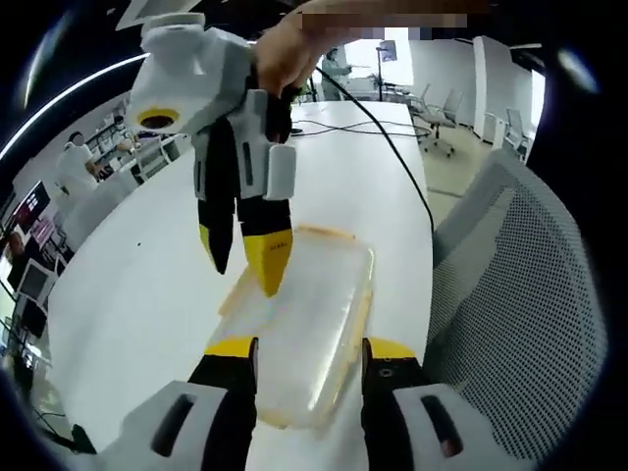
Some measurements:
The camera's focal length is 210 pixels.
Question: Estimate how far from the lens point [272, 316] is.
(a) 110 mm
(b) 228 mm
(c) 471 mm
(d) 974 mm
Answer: b

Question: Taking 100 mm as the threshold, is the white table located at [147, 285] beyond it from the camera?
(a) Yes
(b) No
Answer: a

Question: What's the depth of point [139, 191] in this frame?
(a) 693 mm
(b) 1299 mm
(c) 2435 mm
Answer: a

